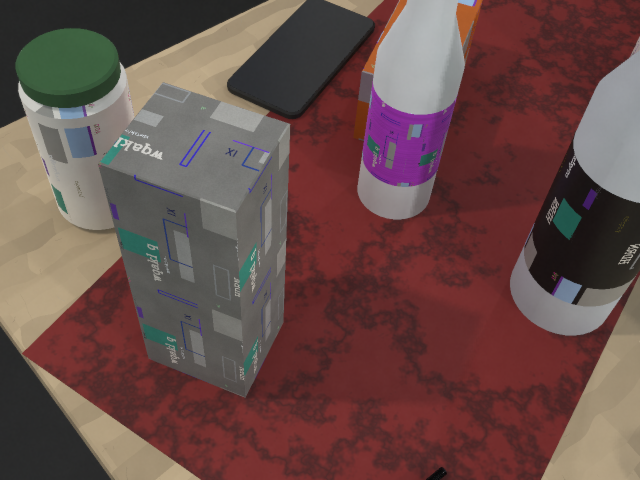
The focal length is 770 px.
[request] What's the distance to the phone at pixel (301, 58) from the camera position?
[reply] It's about 70.9cm away.
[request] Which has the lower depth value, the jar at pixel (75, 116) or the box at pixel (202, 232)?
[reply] I'd say the box.
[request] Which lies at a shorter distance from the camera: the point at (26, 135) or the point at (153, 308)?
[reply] It looks like the point at (153, 308) is nearer.
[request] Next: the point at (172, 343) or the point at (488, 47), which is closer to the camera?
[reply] The closer one is the point at (172, 343).
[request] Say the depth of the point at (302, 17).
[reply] That's 74.5cm.
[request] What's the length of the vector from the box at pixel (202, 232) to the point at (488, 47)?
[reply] Best guess: 46.8cm.
